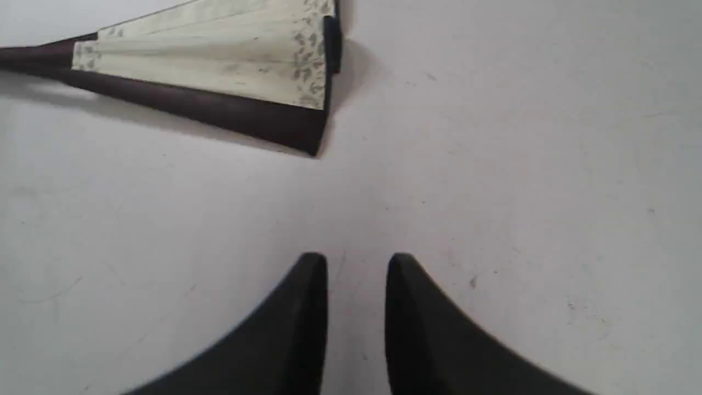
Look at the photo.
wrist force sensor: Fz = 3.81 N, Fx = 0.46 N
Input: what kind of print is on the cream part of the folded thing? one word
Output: floral
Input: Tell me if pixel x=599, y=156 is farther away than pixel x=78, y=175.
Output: No.
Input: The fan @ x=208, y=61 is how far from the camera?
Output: Around 35.5cm.
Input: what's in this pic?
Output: A dark brown and cream folded, fan-shaped item lies at the upper left of a white surface, with two dark gripper fingers at the bottom.
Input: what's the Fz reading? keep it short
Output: 3.81 N
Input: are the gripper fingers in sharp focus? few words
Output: no, they're blurry
